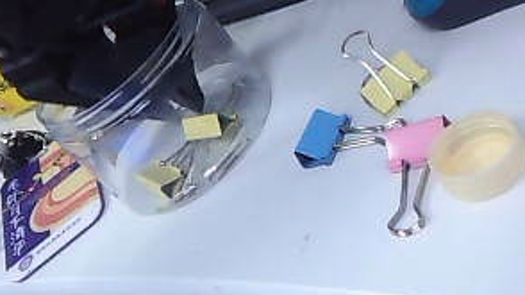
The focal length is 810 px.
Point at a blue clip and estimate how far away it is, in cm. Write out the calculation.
Location: (315, 151)
Opposite edges: (308, 167), (332, 115)
Size in the image = √((332 - 308)² + (167 - 115)²) = 57 px
Physical size ≈ 2.5 cm
Depth = focal length · physical size / size in the image = 810 · 2.5 / 57 = 35.5 cm
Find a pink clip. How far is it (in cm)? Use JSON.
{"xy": [411, 142], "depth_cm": 31.0}
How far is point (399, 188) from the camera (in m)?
0.31
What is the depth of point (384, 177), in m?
0.32
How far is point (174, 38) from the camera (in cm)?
36.7
